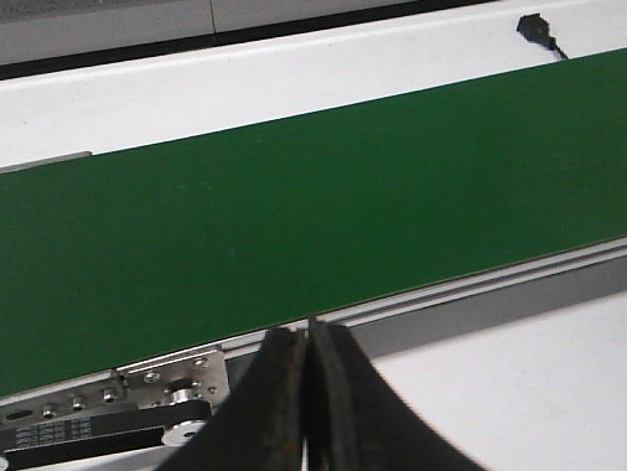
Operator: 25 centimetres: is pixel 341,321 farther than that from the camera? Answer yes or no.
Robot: Yes.
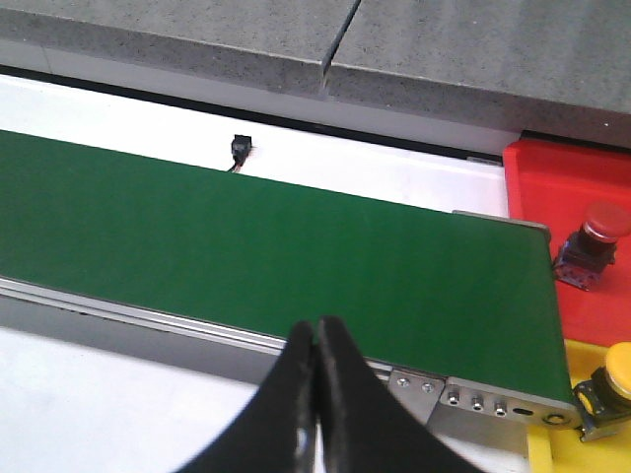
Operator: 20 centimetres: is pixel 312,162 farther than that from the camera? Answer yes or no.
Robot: Yes.
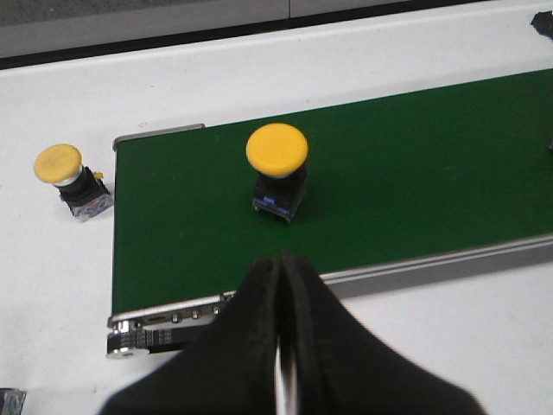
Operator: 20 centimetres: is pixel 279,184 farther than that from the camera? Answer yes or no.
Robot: Yes.
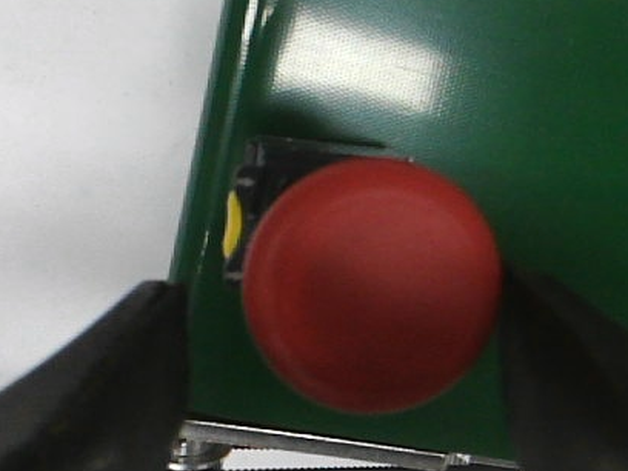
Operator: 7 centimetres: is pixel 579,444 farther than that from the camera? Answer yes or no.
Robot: Yes.
